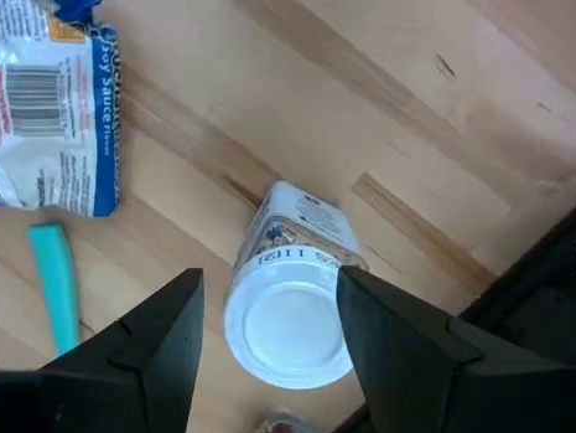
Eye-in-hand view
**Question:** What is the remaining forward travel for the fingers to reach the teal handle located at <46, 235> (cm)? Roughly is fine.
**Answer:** about 12 cm

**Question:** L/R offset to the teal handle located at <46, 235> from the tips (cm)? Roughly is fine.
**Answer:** 12 cm left

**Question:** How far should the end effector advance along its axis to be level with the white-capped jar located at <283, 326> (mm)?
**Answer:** about 8 mm

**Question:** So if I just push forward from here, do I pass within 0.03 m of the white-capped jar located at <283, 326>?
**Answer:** yes

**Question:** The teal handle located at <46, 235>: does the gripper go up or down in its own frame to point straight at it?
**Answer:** down

